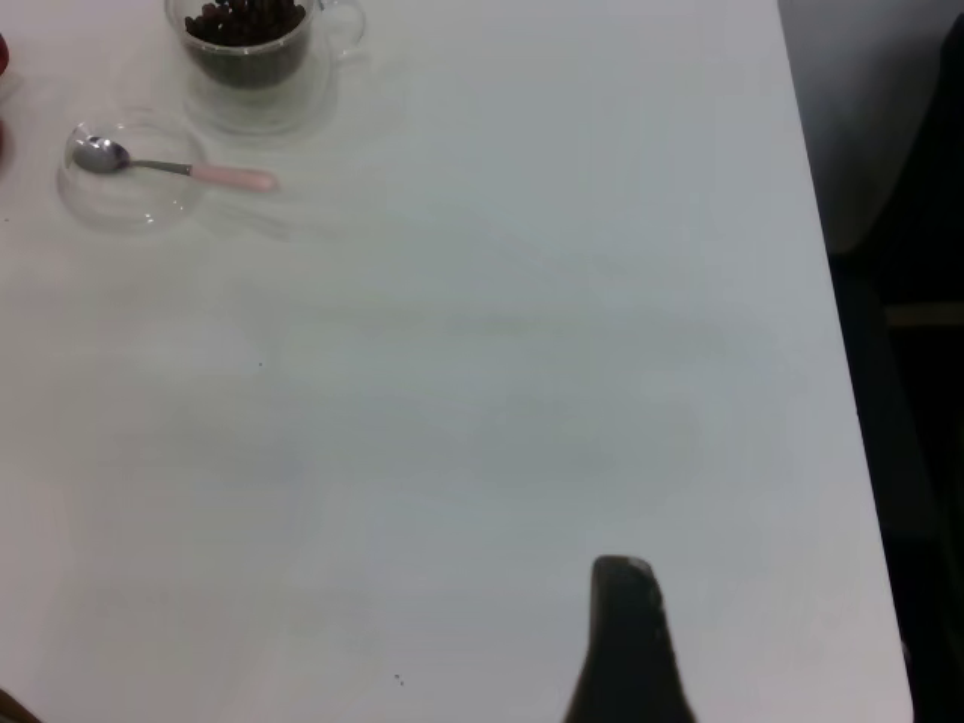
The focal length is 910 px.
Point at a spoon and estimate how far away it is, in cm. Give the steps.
Location: (95, 154)
Endpoints: (75, 150), (271, 190)
Span in the image = sqrt((271 - 75)^2 + (190 - 150)^2) = 200 px
Real span ≈ 12.0 cm
Distance = focal length * real span / span in the image = 910 * 12.0 / 200 = 54.6 cm
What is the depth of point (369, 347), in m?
0.51
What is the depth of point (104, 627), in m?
0.43
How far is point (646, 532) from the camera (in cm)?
46.9
